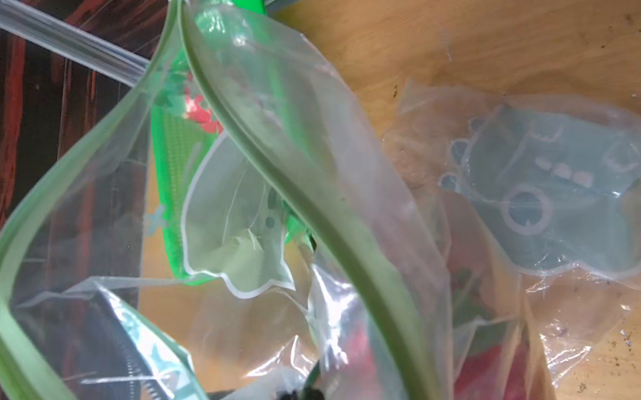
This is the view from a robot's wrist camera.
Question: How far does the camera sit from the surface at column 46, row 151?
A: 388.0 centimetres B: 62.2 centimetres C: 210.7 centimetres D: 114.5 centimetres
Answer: B

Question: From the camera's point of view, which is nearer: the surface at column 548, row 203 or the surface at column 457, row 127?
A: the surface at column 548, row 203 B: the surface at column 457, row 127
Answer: A

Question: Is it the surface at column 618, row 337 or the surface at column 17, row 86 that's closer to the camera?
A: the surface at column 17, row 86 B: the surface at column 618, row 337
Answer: B

